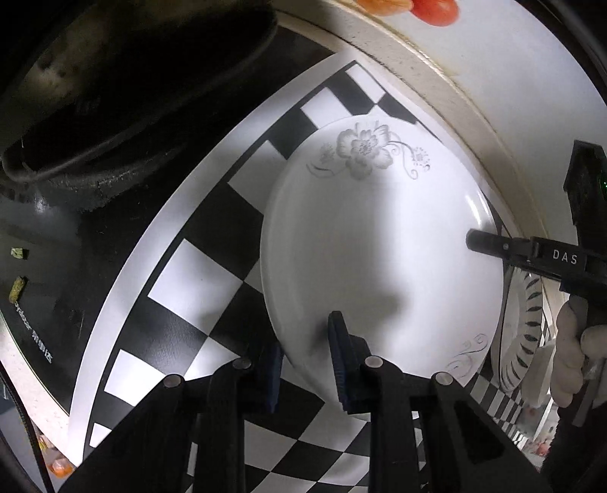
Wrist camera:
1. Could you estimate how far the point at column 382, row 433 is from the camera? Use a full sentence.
The depth of the point at column 382, row 433 is 0.045 m.
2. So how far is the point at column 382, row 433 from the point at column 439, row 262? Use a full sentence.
From the point at column 382, row 433 to the point at column 439, row 262 it is 0.159 m.
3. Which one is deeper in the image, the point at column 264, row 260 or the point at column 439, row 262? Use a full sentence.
Depth comparison of the point at column 439, row 262 and the point at column 264, row 260: the farther is the point at column 439, row 262.
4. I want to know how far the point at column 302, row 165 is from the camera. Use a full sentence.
The distance between the lens and the point at column 302, row 165 is 0.122 m.
